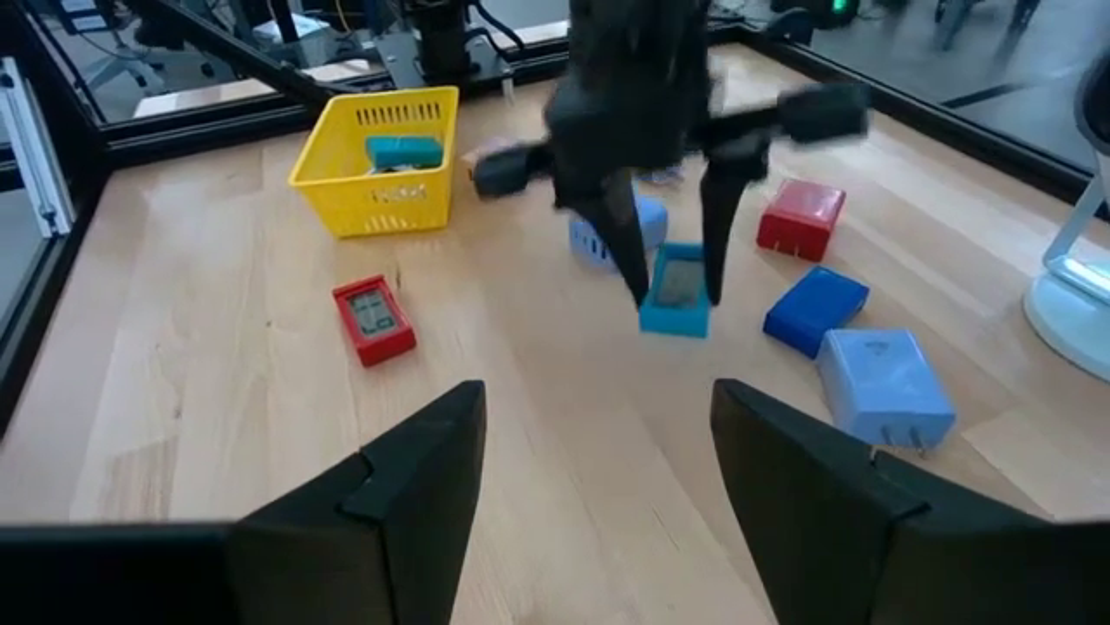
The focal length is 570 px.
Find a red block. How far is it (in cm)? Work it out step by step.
Position in the image: (798, 216)
Endpoints: (767, 208), (833, 230)
Apparent size = √((833 - 767)² + (230 - 208)²) = 70 px
Actual size ≈ 4.4 cm
Distance = focal length · actual size / apparent size = 570 · 4.4 / 70 = 35.8 cm
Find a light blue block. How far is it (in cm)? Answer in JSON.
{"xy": [885, 386], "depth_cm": 27.2}
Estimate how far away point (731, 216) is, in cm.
26.8
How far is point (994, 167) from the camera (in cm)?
45.6
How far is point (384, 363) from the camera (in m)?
0.34
